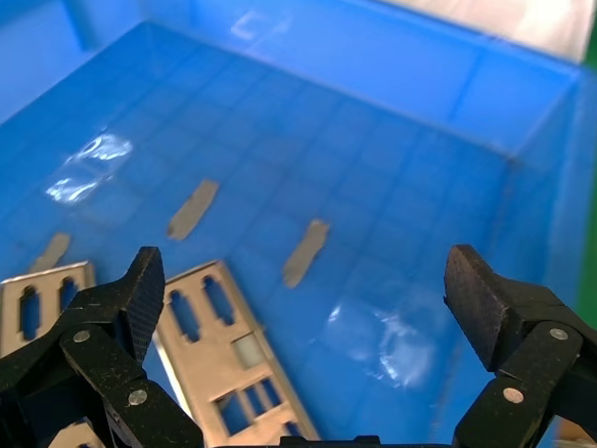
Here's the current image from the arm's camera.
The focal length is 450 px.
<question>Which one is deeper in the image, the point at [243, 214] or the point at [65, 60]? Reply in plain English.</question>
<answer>My answer is the point at [65, 60].</answer>
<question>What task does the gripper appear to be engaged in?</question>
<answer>The gripper appears to be positioned to pick up items from a container.</answer>
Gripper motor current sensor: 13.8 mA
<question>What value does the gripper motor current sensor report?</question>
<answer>The gripper motor current sensor reports 13.8 mA.</answer>
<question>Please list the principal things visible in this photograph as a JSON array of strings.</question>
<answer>["black gripper fingers", "blue bin", "tan flat pieces with slots", "thin greyish-brown strips", "clear plastic pieces"]</answer>
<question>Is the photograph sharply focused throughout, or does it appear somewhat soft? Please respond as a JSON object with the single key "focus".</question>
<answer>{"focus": "somewhat soft"}</answer>
